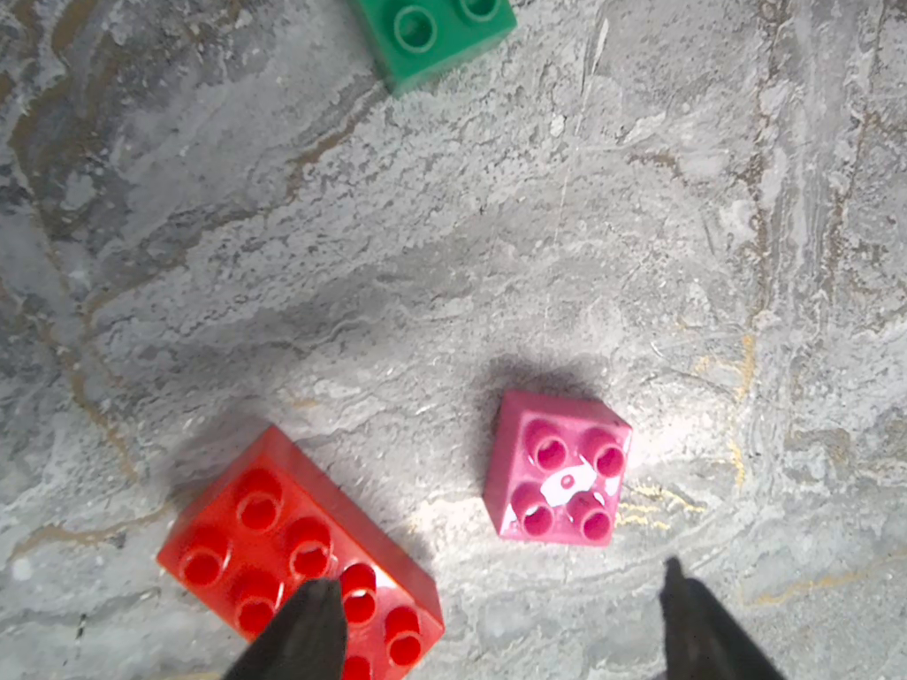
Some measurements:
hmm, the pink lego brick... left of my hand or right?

Right.

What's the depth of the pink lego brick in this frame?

5.8 inches.

